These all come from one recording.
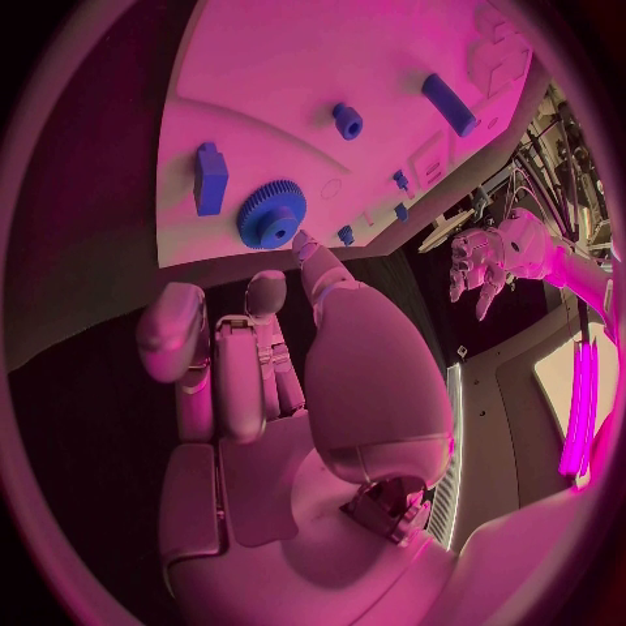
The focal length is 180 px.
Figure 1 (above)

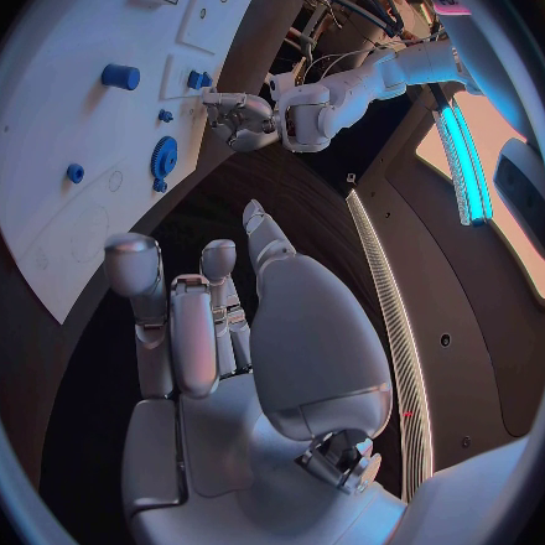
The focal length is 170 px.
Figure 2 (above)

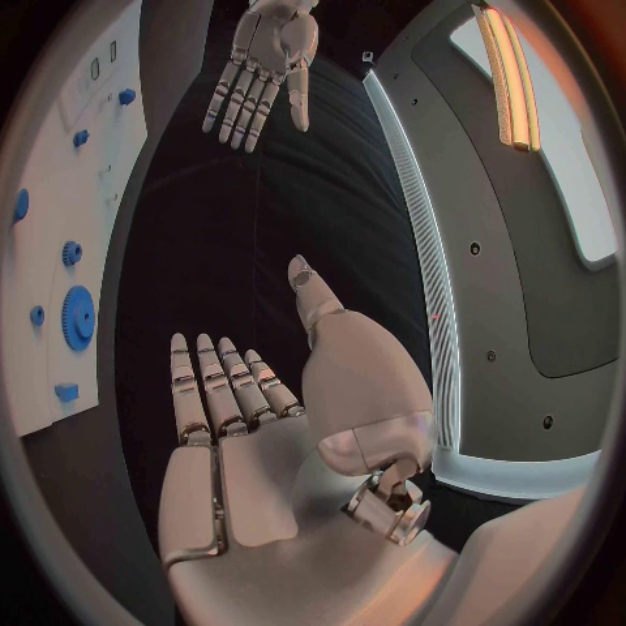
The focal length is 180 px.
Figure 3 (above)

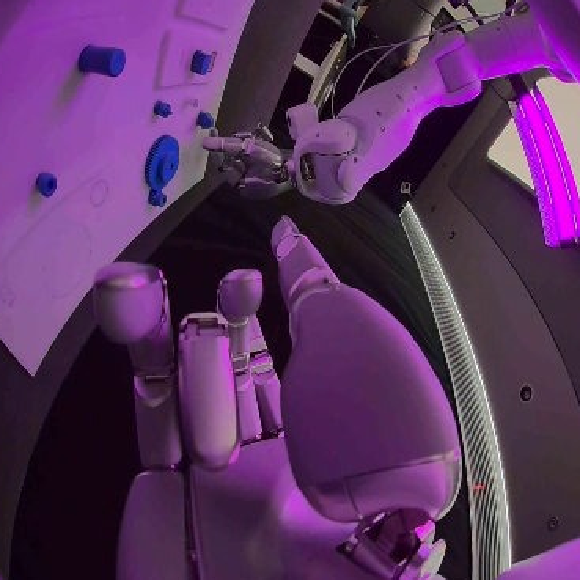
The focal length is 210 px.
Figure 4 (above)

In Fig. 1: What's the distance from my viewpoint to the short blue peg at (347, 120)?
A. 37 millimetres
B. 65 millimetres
B
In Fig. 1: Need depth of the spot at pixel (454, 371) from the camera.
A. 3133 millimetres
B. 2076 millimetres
B
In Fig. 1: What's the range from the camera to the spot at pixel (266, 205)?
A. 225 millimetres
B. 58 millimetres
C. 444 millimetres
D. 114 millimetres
D
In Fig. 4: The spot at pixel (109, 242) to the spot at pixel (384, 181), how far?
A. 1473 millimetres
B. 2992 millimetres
B
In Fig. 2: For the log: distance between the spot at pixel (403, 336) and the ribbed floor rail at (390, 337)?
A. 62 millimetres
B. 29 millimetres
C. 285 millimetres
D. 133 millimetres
D
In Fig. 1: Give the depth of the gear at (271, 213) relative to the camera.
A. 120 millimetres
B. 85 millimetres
A
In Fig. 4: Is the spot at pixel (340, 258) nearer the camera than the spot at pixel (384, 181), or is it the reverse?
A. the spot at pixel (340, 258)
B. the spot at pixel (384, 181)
A
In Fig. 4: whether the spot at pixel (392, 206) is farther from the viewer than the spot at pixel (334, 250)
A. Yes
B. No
A
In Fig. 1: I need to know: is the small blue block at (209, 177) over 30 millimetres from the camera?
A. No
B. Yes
B
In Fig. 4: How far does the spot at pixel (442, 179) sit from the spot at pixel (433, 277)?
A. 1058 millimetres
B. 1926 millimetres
A
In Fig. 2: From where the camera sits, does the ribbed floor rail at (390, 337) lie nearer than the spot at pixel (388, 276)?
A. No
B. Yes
B
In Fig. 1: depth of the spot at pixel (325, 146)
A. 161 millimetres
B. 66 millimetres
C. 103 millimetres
C
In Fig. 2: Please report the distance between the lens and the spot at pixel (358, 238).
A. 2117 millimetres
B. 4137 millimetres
A
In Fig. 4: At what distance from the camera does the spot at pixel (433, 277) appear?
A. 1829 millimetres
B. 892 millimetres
A
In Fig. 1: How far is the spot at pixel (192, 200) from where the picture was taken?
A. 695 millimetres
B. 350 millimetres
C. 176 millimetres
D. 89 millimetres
D
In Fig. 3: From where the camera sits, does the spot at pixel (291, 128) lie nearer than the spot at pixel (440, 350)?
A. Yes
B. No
A
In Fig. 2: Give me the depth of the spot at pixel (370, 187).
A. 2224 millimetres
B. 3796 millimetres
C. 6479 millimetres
A
